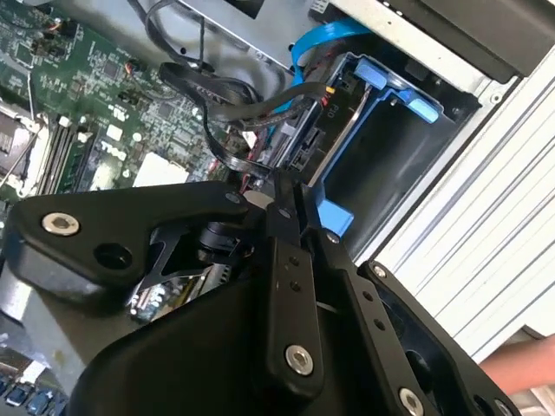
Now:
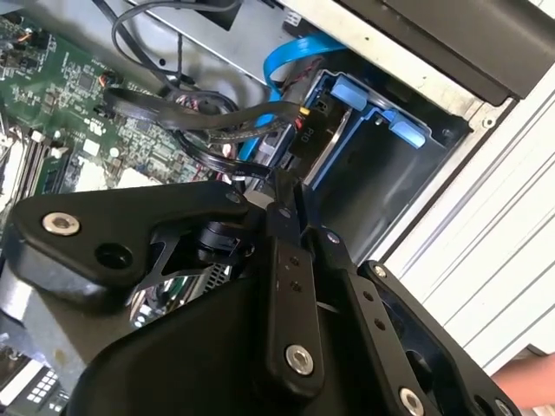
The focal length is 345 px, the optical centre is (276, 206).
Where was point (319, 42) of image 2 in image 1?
[345, 26]
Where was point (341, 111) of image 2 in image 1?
[362, 90]
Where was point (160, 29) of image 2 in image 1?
[183, 20]
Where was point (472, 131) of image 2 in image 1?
[480, 106]
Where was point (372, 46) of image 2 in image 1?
[394, 29]
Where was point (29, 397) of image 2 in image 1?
hidden
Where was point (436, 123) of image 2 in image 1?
[448, 101]
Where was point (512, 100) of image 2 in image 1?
[516, 78]
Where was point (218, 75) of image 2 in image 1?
[237, 63]
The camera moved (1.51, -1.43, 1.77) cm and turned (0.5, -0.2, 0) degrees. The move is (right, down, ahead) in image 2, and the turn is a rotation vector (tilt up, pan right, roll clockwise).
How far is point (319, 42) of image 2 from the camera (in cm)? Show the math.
In image 1: (345, 26)
Lens distortion: small
With the camera's turn undone = (345, 26) rotated by (-0.5, 0.2, 0) degrees = (346, 30)
Shift in x = 346 - 319 = 27 px
Pixels from centre = 346 - 276 = 70 px
Depth = (focal length × move right - pixels from centre × move ahead) / shift = (345 × 1.51 - 70 × 1.77) / 27 = (520.95 - 123.9) / 27 = 397.05 / 27 = 14.7 cm
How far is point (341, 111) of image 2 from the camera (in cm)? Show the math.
In image 1: (362, 90)
Lens distortion: small
With the camera's turn undone = (362, 90) rotated by (-0.5, 0.2, 0) degrees = (363, 93)
Shift in x = 363 - 341 = 22 px
Pixels from centre = 363 - 276 = 87 px
Depth = (focal length × move right - pixels from centre × move ahead) / shift = (345 × 1.51 - 87 × 1.77) / 22 = (520.95 - 153.99) / 22 = 366.96 / 22 = 16.7 cm
